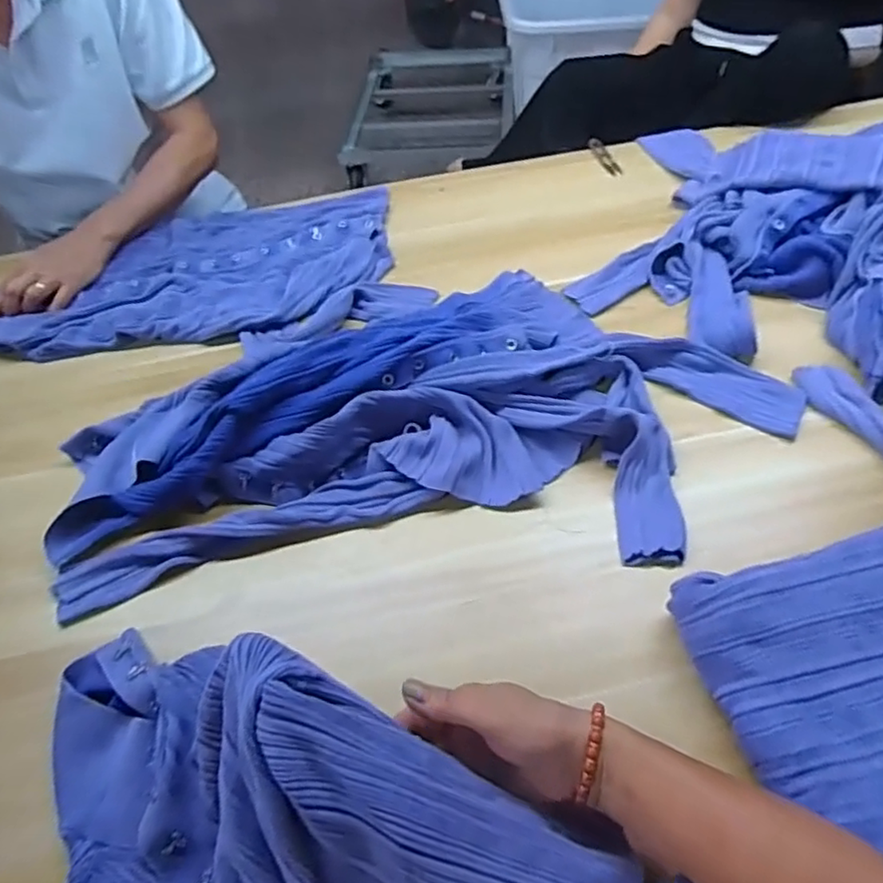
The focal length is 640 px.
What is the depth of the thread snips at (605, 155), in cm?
99.5
